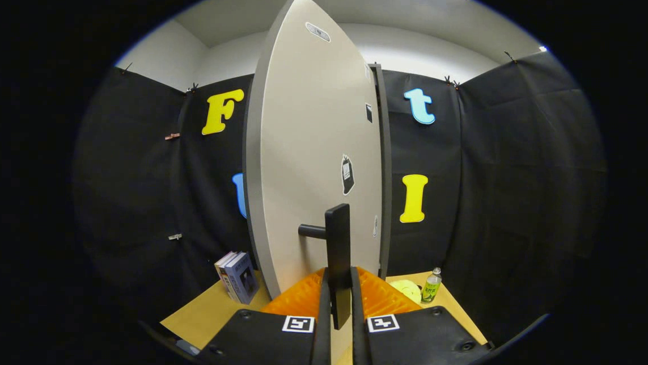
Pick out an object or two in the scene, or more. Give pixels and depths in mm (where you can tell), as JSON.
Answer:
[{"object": "black door handle", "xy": [338, 251]}, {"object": "green-labelled plastic bottle", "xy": [431, 285], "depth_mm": 522}, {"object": "wooden table", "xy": [213, 312]}, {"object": "grey shoe cabinet door", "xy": [308, 159]}]

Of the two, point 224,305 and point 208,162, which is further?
point 208,162

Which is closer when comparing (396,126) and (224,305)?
(224,305)

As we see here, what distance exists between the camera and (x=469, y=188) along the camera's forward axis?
83.4cm

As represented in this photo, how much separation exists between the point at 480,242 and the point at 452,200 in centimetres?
33.9

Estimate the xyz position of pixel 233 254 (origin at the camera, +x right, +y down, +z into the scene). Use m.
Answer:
(-0.393, 0.339, 0.668)

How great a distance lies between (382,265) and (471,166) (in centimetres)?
87.0

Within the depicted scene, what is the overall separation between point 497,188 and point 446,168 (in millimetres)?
336

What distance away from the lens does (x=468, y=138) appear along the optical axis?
2.703 ft

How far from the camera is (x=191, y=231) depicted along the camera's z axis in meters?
0.890

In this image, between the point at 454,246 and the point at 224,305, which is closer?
the point at 224,305

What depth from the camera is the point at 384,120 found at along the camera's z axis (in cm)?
39.7

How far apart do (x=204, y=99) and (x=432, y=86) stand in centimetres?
150.0

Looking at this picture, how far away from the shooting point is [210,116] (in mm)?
963

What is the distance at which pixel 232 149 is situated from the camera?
95.6 centimetres

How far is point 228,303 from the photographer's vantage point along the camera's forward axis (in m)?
0.568

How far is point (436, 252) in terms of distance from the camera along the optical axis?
3.019ft

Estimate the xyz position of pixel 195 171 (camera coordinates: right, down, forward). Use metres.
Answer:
(-0.768, -0.085, 0.912)
